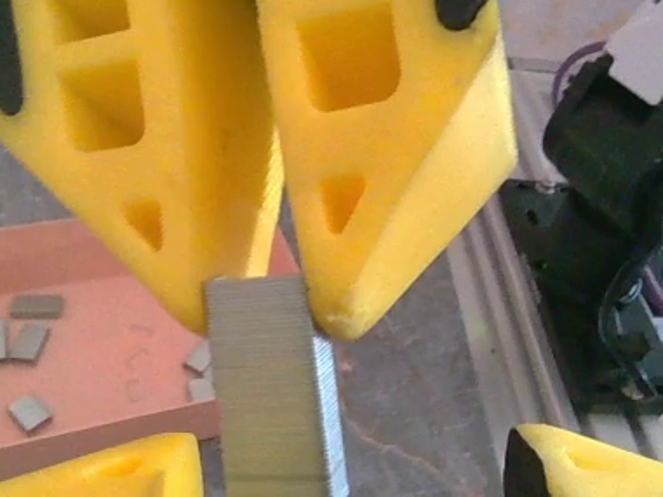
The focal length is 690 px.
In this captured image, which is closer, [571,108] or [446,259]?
[571,108]

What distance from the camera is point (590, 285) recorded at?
1.351ft

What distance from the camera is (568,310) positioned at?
16.66 inches

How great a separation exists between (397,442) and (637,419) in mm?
140

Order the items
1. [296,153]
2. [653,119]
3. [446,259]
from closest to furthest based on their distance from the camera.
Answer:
[296,153] → [653,119] → [446,259]

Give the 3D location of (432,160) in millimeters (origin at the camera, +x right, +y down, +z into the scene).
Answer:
(11, -9, 71)

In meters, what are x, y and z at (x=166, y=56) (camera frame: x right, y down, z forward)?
(-0.019, -0.022, 0.076)

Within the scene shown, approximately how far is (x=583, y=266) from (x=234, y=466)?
36.8 centimetres

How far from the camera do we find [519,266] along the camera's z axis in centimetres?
46.2

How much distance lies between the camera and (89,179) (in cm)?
7.9

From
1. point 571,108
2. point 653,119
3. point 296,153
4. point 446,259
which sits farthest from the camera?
point 446,259

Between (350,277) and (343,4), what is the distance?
0.094ft

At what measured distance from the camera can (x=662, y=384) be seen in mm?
390

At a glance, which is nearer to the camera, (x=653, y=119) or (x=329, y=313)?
(x=329, y=313)

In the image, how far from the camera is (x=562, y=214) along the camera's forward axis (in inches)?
16.35

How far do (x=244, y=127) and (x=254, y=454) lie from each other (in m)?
0.043

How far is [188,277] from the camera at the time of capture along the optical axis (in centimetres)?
7.6

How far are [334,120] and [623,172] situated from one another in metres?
0.312

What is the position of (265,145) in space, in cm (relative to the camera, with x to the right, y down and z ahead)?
(-1.0, -1.5, 10.1)

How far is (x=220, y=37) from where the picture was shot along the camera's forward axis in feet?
0.296

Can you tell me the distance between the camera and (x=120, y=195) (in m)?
0.078

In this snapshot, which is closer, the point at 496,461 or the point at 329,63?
the point at 329,63

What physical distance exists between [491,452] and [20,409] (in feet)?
0.762
